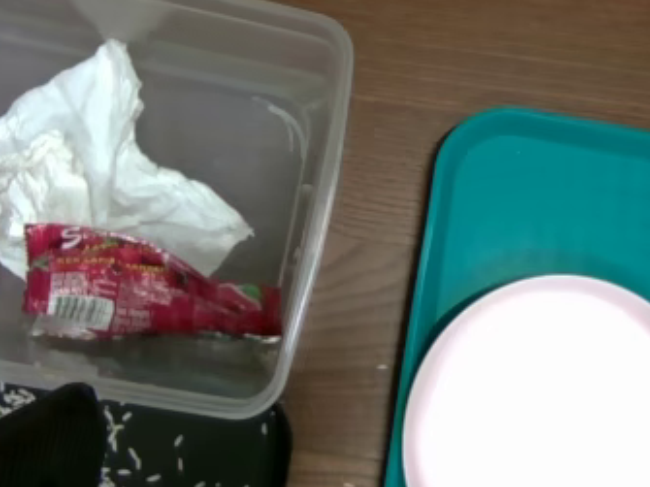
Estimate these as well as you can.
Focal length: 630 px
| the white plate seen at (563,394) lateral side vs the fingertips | right |
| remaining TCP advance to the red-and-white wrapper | 20 cm |
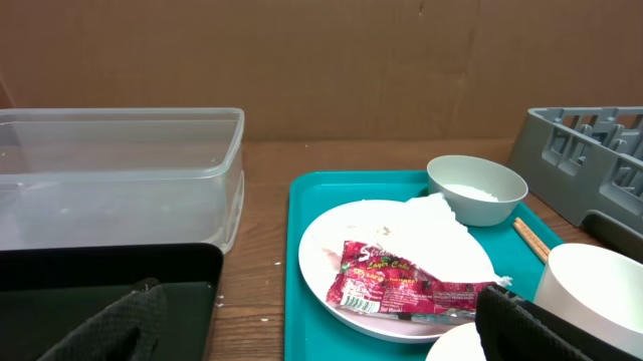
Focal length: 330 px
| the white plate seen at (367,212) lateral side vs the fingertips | right |
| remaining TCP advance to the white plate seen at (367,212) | 26 cm |
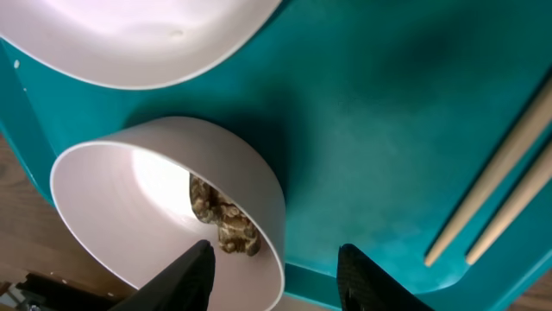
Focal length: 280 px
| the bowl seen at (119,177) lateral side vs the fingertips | left |
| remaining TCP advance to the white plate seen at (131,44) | 6 cm |
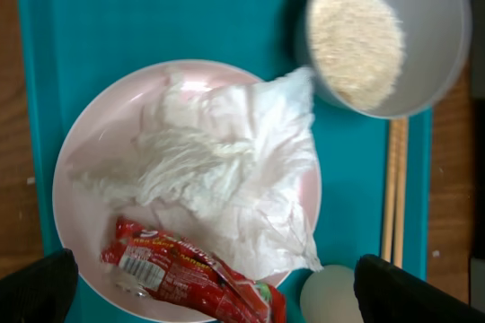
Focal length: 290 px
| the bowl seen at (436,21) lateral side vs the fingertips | right |
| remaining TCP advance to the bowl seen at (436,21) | 16 cm |
